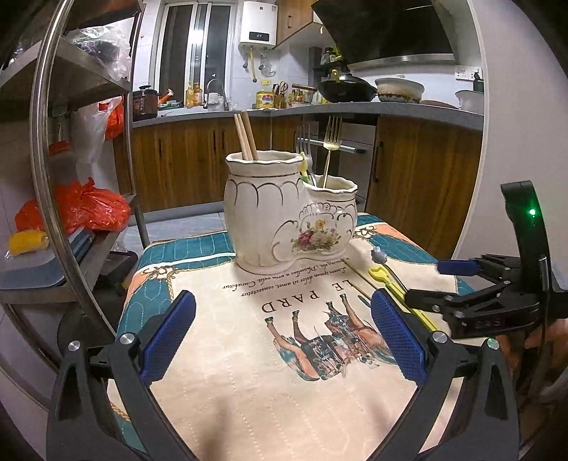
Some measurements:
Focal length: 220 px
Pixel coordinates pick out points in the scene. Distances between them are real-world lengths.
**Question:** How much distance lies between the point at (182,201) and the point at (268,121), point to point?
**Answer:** About 898 mm, straight-line.

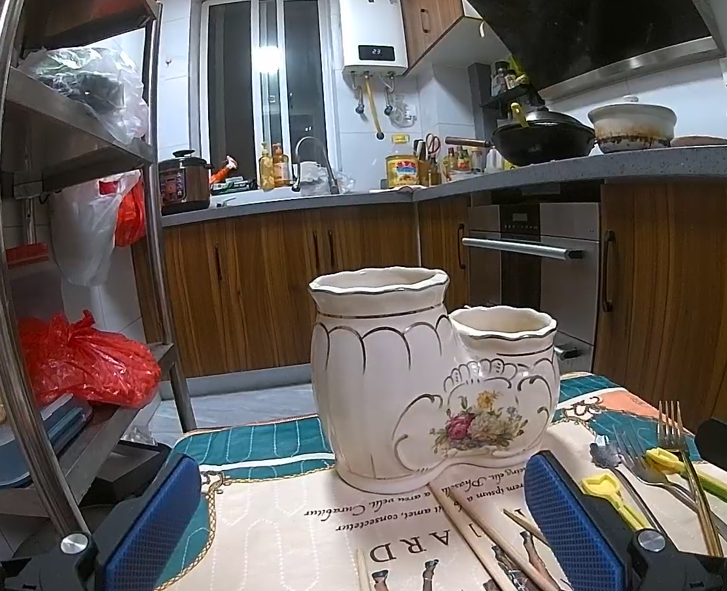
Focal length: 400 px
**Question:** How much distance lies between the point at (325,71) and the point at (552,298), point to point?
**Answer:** About 2009 mm, straight-line.

